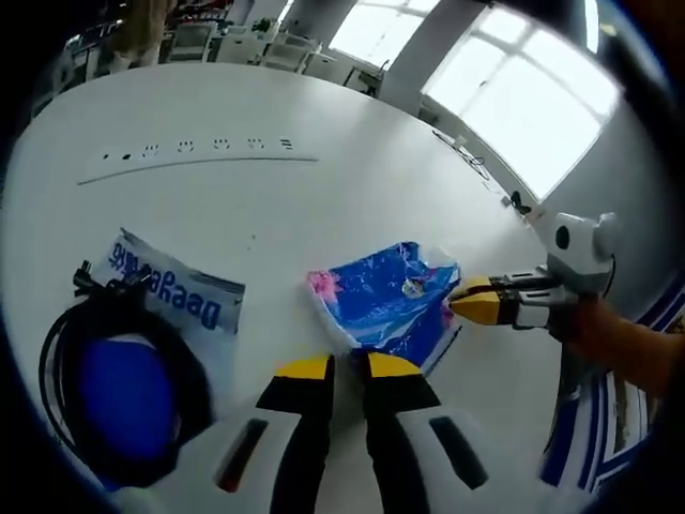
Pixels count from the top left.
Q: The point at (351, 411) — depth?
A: It's roughly 4.5 inches from the lens.
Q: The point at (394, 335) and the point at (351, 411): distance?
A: Somewhere around 2.2 inches.
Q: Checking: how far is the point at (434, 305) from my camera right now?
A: That's 6.5 inches.
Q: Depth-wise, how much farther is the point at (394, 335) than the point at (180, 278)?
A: 1.6 inches more distance.
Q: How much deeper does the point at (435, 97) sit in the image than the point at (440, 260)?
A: 68.0 inches behind.
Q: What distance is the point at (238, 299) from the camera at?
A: 4.0 inches from the camera.
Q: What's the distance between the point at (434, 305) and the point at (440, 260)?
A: About 1.9 inches apart.
